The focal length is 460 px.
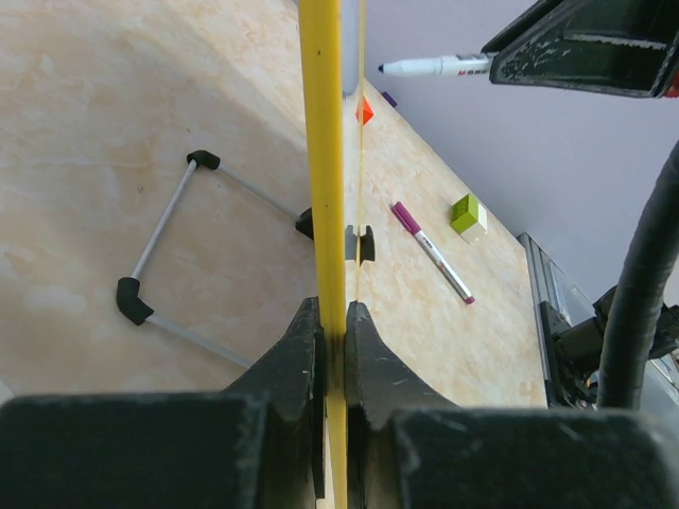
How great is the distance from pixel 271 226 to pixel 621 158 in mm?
689

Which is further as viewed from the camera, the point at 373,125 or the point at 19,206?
the point at 373,125

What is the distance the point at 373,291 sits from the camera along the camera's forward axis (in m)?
0.403

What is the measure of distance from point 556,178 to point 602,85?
63.5cm

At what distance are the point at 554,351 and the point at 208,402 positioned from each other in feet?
2.080

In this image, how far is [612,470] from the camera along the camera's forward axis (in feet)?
0.112

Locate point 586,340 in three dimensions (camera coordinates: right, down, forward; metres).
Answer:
(0.315, 0.110, 0.585)

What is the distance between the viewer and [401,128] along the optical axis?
2.389ft

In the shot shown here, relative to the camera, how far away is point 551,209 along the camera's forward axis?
0.845 metres

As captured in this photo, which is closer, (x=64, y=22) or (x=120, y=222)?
(x=120, y=222)

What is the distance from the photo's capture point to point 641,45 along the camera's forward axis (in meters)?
0.218

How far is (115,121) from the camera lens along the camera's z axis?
0.993 ft

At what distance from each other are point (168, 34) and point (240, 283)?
0.260 m

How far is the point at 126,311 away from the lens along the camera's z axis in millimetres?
230

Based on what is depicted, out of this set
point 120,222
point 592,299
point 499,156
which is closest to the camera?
point 120,222

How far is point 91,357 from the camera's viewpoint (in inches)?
8.17

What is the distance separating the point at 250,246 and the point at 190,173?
0.067 m

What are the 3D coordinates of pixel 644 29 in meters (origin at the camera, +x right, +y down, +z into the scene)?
(0.146, -0.108, 0.218)

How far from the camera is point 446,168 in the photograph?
30.49 inches

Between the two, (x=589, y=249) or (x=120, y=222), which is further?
(x=589, y=249)

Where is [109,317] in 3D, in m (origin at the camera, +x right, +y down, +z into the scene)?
(-0.114, 0.031, 0.225)

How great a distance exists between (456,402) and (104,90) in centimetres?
36.7

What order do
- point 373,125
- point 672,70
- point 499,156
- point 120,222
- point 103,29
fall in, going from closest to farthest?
point 672,70 → point 120,222 → point 103,29 → point 373,125 → point 499,156
